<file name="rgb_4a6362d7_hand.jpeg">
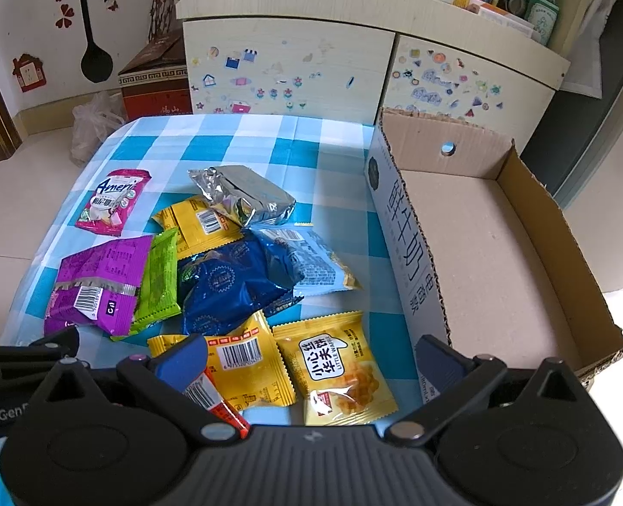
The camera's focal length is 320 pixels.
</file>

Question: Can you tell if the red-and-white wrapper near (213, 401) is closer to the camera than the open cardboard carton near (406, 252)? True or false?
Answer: True.

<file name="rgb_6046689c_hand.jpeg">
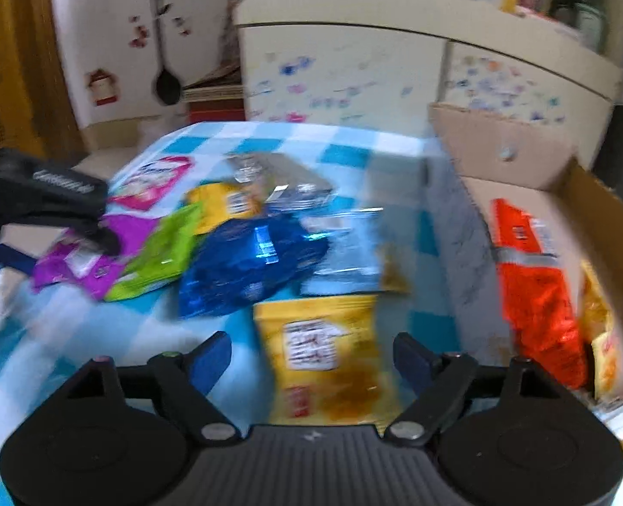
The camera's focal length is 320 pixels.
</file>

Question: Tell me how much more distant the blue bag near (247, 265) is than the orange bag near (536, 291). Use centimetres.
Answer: 6.7 cm.

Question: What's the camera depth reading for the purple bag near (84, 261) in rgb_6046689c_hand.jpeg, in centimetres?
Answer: 18.2 cm.

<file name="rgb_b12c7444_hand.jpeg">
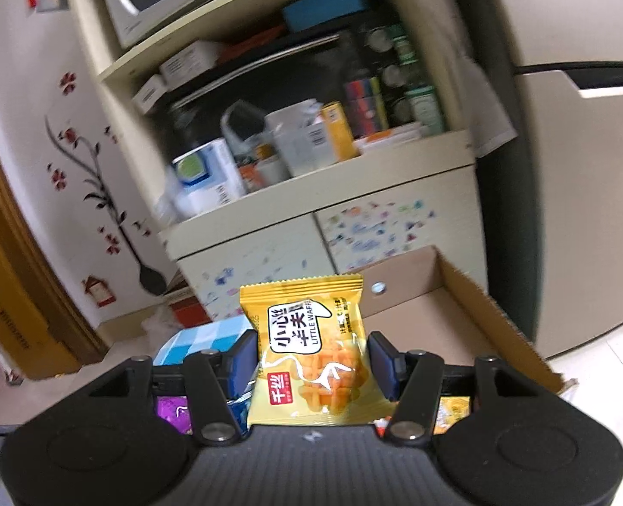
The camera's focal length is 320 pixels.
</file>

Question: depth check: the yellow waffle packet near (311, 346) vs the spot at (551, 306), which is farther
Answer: The spot at (551, 306).

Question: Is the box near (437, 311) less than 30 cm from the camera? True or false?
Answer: False.

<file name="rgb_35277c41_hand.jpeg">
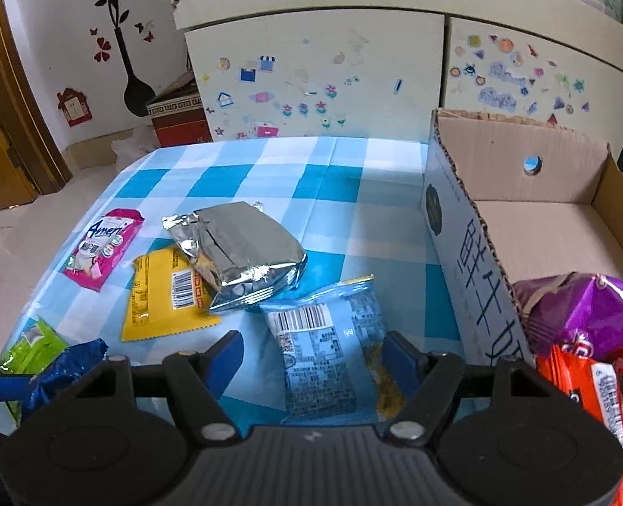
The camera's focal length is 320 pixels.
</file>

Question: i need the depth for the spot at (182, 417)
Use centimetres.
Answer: 6.1 cm.

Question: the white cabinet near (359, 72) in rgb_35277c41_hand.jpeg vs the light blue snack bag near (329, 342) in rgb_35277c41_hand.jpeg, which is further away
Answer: The white cabinet.

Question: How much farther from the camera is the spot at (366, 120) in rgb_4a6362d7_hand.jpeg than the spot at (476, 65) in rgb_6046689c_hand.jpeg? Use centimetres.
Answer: 11.3 cm.

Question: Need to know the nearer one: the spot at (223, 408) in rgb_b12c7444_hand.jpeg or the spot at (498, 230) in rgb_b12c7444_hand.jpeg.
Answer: The spot at (223, 408) in rgb_b12c7444_hand.jpeg.

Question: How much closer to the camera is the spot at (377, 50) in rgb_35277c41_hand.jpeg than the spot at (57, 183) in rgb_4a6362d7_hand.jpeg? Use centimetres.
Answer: 43.9 cm.

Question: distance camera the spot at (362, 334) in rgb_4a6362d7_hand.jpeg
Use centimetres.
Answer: 22.8 cm.

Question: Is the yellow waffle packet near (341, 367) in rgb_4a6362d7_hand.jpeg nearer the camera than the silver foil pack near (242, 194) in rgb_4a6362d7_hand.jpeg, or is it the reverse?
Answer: The yellow waffle packet.

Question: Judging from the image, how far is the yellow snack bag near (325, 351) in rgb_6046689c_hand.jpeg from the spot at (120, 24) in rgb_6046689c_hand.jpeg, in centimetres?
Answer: 120.7 cm.

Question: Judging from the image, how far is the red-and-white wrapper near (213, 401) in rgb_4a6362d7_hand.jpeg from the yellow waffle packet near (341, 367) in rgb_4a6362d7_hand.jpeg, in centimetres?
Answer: 9.4 cm.

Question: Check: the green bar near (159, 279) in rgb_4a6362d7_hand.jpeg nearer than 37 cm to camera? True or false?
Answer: True.

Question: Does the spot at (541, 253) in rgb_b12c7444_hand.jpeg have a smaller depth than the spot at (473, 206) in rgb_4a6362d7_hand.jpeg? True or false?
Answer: False.

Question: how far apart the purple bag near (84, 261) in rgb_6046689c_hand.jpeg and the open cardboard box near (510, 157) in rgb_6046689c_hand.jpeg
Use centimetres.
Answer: 39.8 cm.

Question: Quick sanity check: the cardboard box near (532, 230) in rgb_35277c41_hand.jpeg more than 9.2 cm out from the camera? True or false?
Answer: True.

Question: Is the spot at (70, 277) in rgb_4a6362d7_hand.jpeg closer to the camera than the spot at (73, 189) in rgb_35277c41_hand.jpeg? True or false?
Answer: True.

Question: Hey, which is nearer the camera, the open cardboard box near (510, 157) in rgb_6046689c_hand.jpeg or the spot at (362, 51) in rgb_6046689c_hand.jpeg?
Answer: The open cardboard box near (510, 157) in rgb_6046689c_hand.jpeg.

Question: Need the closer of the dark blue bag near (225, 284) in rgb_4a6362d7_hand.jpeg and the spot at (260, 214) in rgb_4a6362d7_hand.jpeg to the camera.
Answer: The dark blue bag near (225, 284) in rgb_4a6362d7_hand.jpeg.

